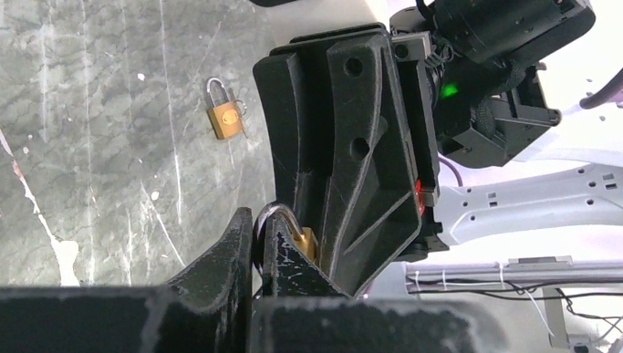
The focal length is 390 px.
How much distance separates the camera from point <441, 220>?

Depth: 18.9 inches.

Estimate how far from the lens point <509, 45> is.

It's 8.8 inches away.

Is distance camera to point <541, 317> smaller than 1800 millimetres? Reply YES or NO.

YES.

